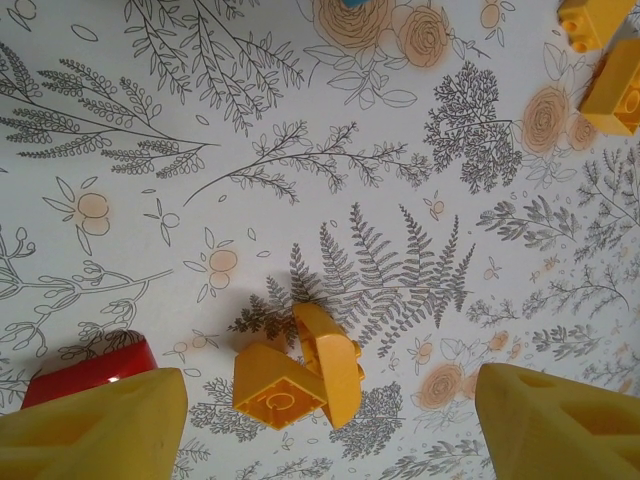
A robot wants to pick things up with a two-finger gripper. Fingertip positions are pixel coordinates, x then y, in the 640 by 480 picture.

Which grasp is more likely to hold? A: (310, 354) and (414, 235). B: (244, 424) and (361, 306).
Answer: B

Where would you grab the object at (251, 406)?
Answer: [[230, 415], [363, 322]]

